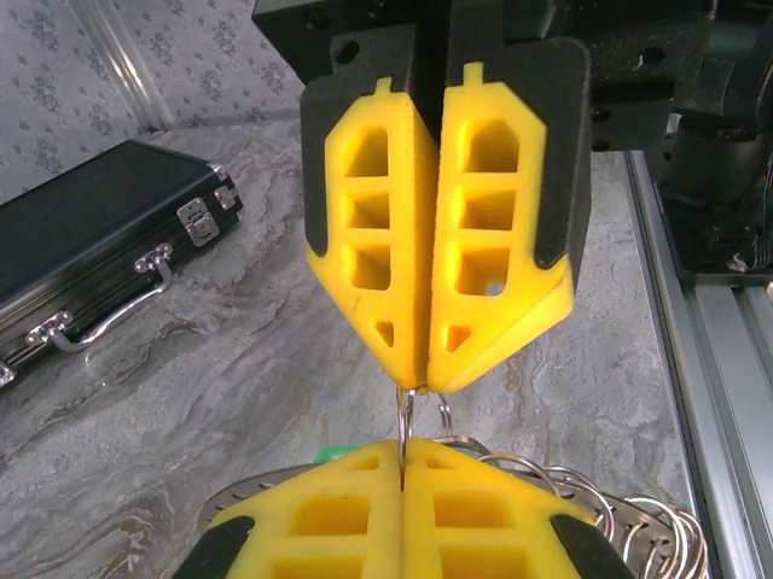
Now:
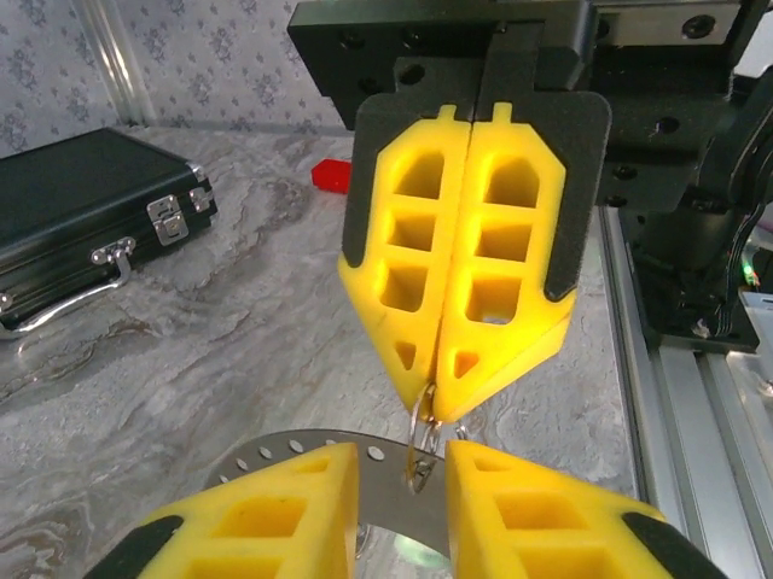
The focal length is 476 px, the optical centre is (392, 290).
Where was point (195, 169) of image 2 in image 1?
[216, 169]
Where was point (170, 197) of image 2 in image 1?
[197, 199]
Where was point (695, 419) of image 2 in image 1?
[735, 355]
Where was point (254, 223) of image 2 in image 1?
[279, 213]
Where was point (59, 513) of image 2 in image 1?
[143, 500]
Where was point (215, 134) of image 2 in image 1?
[231, 129]
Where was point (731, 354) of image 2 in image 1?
[771, 285]
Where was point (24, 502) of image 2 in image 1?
[112, 494]
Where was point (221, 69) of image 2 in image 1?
[228, 62]
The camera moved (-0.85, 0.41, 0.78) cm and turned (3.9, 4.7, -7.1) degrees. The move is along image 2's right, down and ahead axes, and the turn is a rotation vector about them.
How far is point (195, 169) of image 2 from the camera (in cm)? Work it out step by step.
In image 1: (216, 169)
Lens distortion: small
With the camera's turn undone = (216, 169) rotated by (-3.9, -4.7, 7.1) degrees = (188, 176)
Disparity in x = 188 - 195 = -7 px, too small to triangulate
Depth by eye ≈ 42.2 cm
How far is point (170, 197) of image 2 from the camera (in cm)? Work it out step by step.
In image 1: (197, 199)
Lens distortion: small
With the camera's turn undone = (197, 199) rotated by (-3.9, -4.7, 7.1) degrees = (164, 203)
Disparity in x = 164 - 170 = -6 px, too small to triangulate
Depth by eye ≈ 40.7 cm
